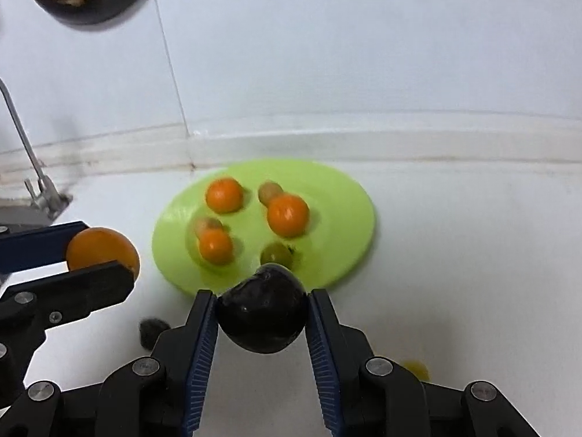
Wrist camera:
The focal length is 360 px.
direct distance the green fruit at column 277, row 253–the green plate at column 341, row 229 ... 0.071 m.
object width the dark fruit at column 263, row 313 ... 0.029 m.
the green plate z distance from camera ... 0.325 m.
